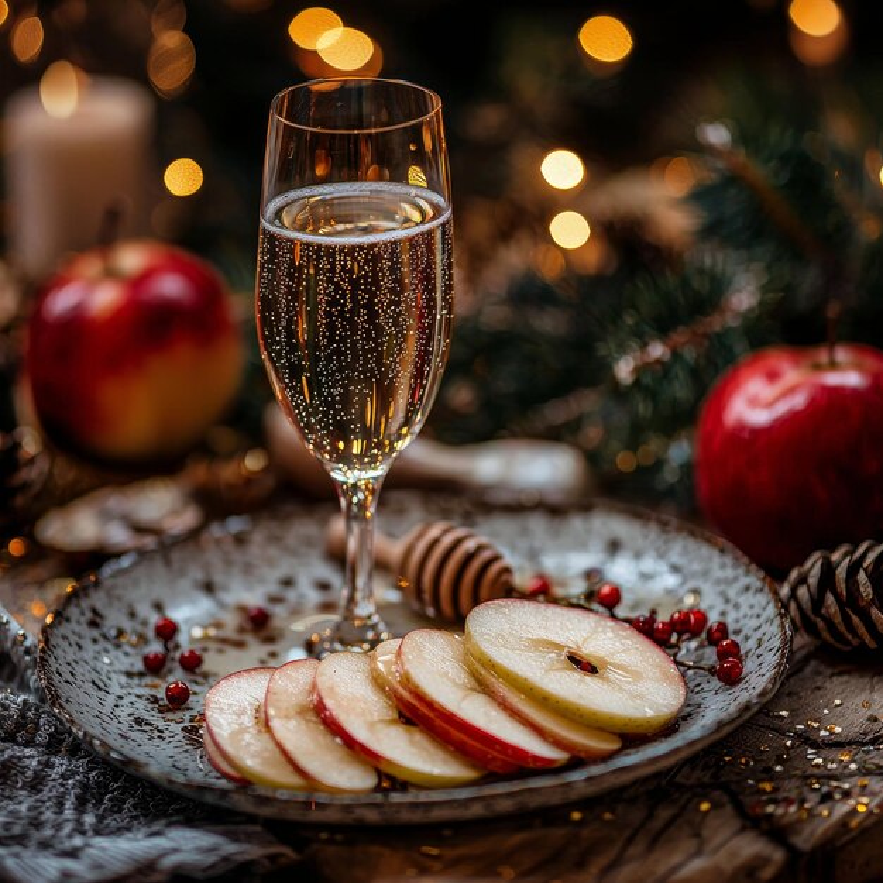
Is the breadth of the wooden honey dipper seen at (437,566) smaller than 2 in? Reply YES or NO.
YES.

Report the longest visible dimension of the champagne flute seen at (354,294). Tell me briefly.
That's around 7.0 in.

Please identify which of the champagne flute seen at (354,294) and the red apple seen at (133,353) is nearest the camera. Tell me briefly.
It's the champagne flute.

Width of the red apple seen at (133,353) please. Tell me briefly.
3.6 in

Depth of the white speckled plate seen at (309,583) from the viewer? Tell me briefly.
The white speckled plate seen at (309,583) sits about 31.2 in away.

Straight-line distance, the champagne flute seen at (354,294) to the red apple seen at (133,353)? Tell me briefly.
10.5 in

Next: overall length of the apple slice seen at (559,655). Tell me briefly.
I make the apple slice seen at (559,655) about 2.7 in.

